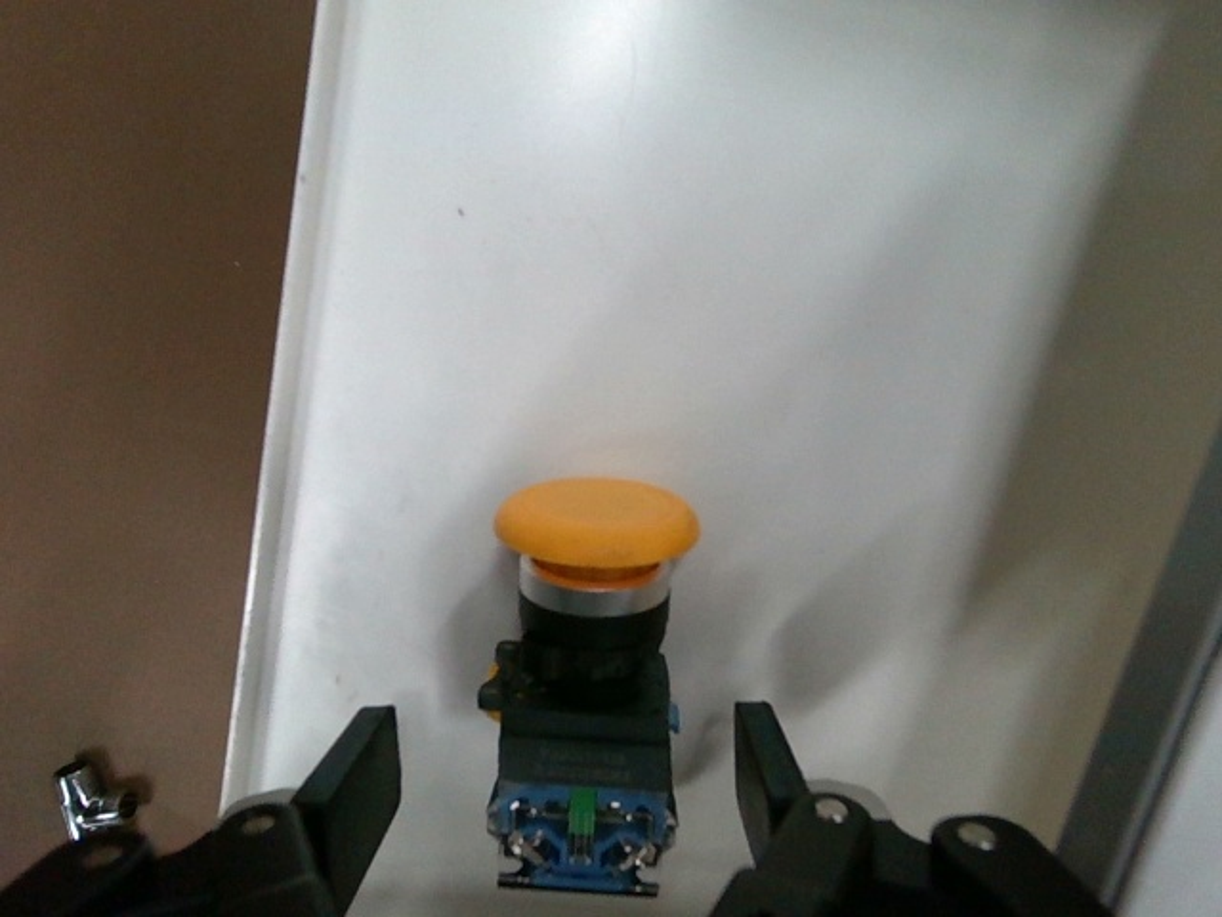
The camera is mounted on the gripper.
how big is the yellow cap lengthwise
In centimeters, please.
Looks like 3.8 centimetres.
